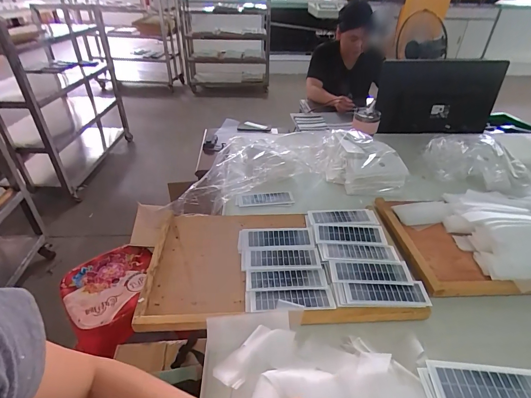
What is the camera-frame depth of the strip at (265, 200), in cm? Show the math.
Opposite edges: (236, 200), (293, 198)
Real size parallel to the image plane ~ 15.0 cm
Size in the image = sqrt((293 - 236)**2 + (200 - 198)**2) = 57 px
Focal length ~ 310 px
Distance = focal length * real size / size in the image = 310 * 15.0 / 57 = 81.6 cm
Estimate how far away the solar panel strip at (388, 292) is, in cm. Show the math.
Opposite edges: (336, 294), (427, 294)
Real size parallel to the image plane ~ 16.0 cm
Size in the image = 427 - 336 = 91 px
Distance = focal length * real size / size in the image = 310 * 16.0 / 91 = 54.5 cm
